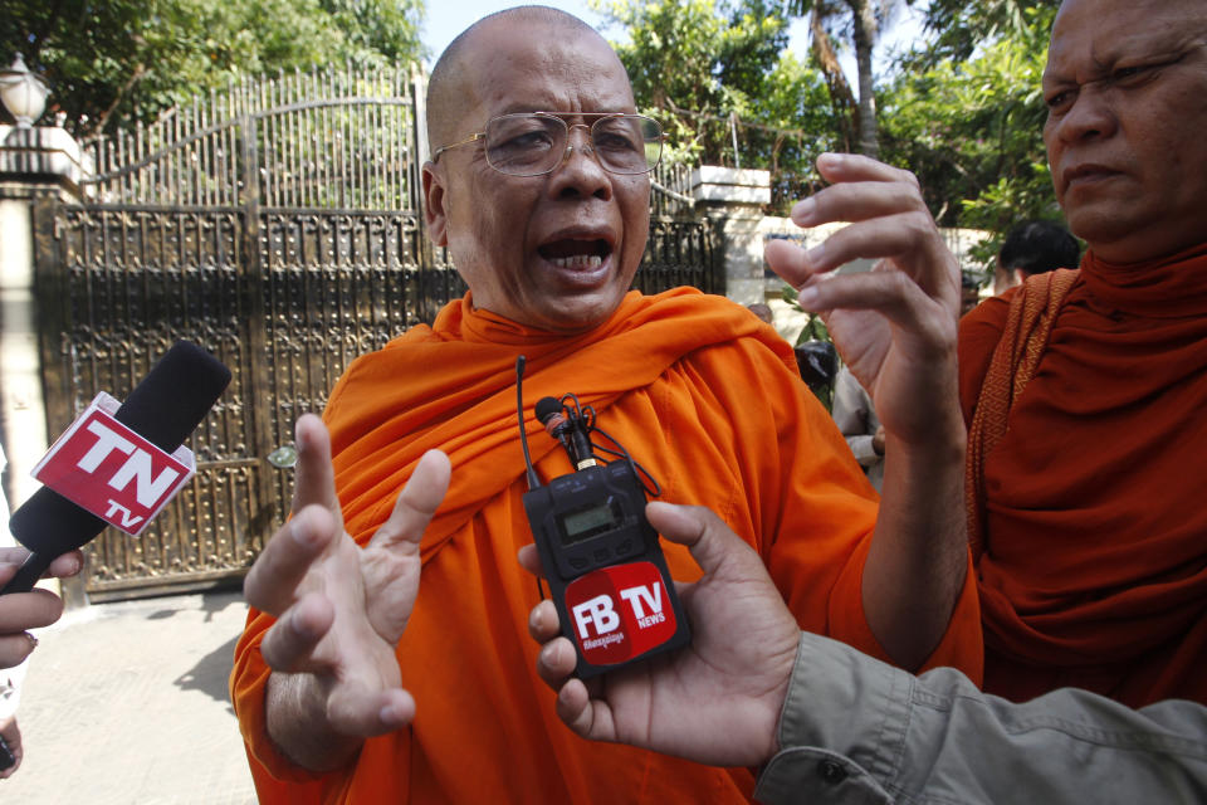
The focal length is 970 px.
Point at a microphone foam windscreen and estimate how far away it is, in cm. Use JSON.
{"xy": [145, 416], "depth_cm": 50.5}
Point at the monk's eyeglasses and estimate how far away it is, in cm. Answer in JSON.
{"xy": [555, 147], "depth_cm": 58.6}
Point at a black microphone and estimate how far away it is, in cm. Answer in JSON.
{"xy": [566, 430], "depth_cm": 48.4}
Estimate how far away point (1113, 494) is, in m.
0.506
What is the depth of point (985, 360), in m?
0.591
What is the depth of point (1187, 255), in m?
0.506
